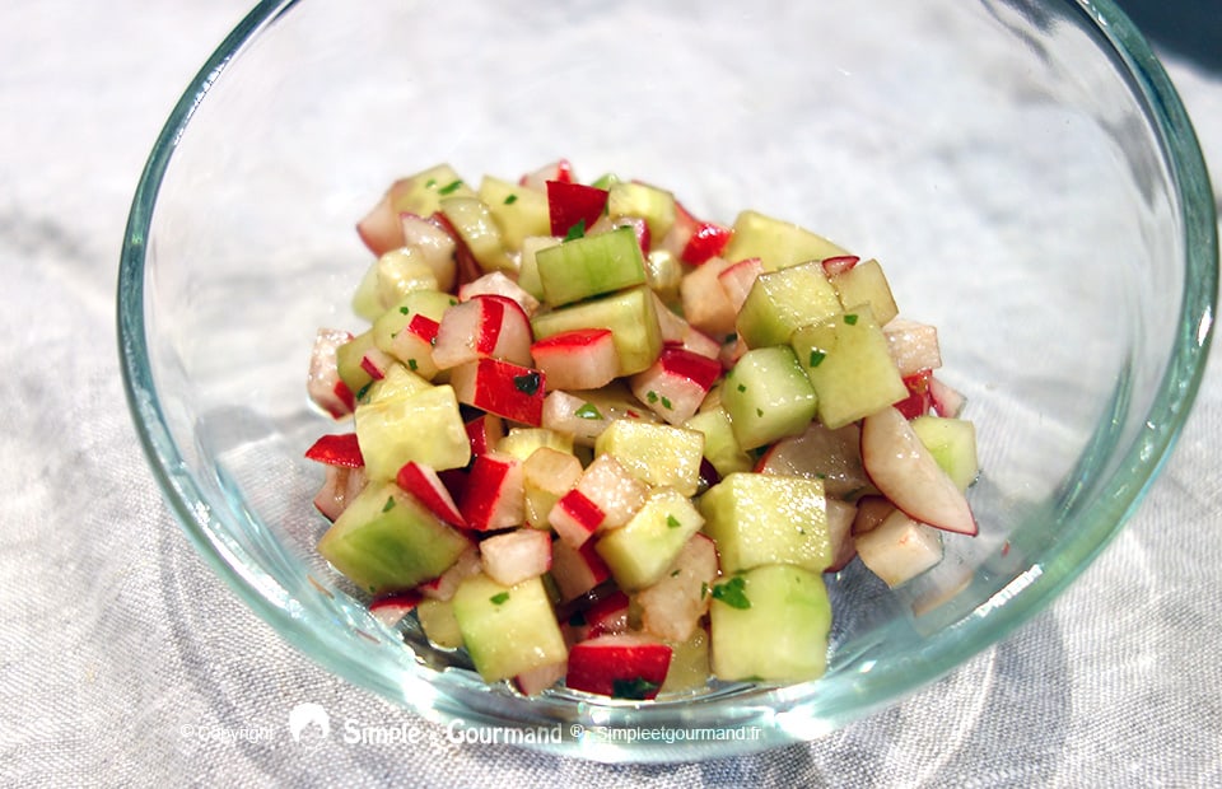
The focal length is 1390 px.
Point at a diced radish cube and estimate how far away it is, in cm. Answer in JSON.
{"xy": [912, 474], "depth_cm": 16.1}
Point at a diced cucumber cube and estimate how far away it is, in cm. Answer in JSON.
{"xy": [390, 541], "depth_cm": 15.6}
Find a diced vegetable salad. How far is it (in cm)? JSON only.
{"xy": [626, 435], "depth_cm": 16.3}
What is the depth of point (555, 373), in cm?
17.0
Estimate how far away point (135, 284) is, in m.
0.167
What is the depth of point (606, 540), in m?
0.158
